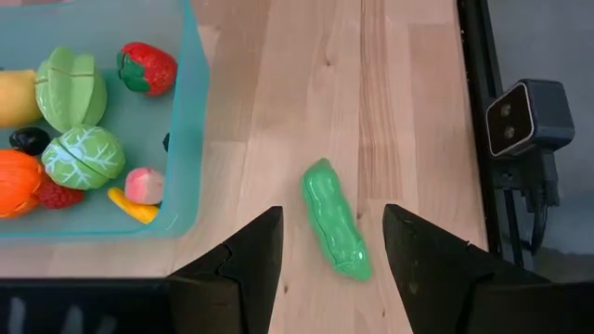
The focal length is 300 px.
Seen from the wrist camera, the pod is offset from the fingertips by 1.3 cm to the right.
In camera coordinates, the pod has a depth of 19.7 cm.
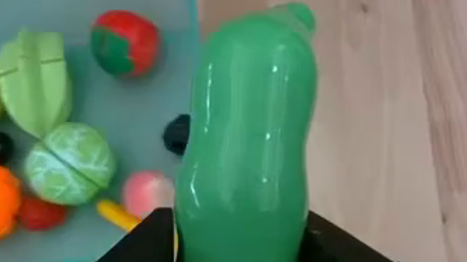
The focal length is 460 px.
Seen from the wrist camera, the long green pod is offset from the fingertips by 0.2 cm to the right.
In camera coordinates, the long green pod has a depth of 8.3 cm.
